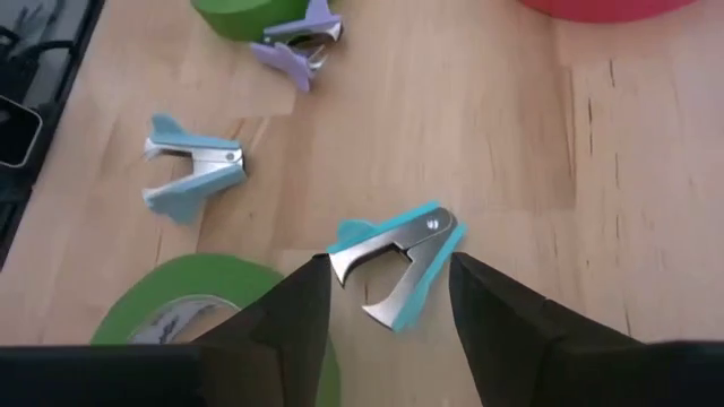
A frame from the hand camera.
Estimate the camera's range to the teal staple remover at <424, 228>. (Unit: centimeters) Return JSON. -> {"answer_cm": 15.6}
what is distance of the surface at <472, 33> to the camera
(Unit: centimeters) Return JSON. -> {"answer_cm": 19.4}
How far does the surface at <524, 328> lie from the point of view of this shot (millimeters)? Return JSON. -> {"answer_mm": 67}
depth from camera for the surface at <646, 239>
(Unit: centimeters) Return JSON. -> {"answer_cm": 14.1}
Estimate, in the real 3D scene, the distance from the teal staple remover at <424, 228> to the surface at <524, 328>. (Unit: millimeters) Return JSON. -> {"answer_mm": 89}
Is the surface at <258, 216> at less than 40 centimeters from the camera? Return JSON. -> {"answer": true}
